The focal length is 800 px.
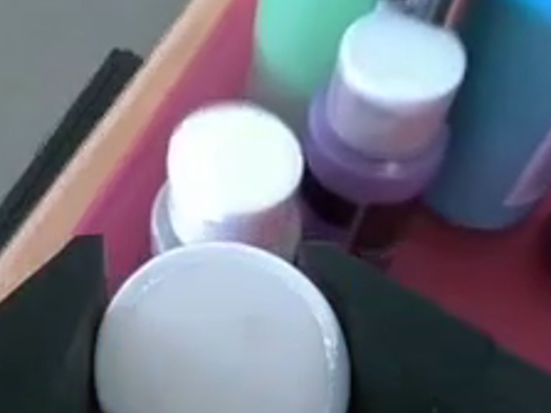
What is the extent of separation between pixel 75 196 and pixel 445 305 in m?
0.121

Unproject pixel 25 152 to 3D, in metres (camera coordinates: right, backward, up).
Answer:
(-0.408, -1.263, 0.087)

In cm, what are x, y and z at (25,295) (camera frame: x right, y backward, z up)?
(-2.7, -8.4, -1.0)

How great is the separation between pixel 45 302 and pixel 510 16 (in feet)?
0.521

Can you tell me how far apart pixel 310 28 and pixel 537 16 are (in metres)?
0.053

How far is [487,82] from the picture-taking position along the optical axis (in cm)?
22.6

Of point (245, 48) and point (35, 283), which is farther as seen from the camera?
point (245, 48)

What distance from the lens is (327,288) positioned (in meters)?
0.095

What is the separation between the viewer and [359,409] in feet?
0.289

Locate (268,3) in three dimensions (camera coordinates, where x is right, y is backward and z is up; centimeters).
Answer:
(-0.2, -21.4, 5.4)

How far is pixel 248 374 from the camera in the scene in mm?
86

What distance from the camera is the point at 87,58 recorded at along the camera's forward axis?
4.538 ft

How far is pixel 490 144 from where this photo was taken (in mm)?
241

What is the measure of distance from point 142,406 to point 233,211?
0.242ft

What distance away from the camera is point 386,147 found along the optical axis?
0.189 m

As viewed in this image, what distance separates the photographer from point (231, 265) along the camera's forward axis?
0.090 meters

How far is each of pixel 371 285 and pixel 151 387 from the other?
2.7 cm

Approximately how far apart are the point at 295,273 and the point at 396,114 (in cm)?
9.7

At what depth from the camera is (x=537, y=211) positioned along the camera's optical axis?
11.24 inches
